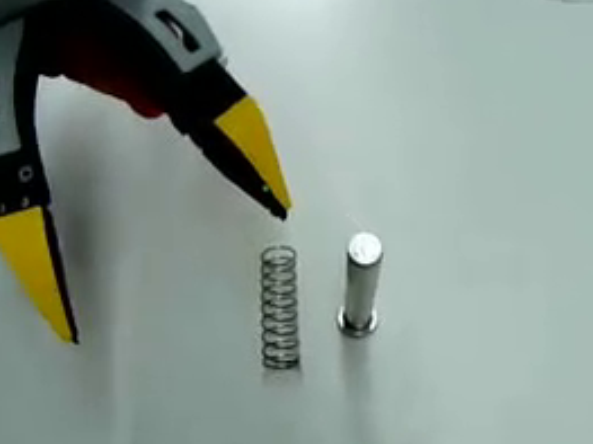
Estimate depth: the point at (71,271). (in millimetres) Around 223 millimetres.
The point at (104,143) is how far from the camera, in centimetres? 27.4 centimetres.
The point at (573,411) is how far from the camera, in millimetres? Close to 164 millimetres.
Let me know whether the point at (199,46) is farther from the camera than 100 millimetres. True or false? True
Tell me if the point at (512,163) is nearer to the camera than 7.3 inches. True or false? False
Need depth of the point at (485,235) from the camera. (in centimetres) About 21.9 centimetres from the camera.
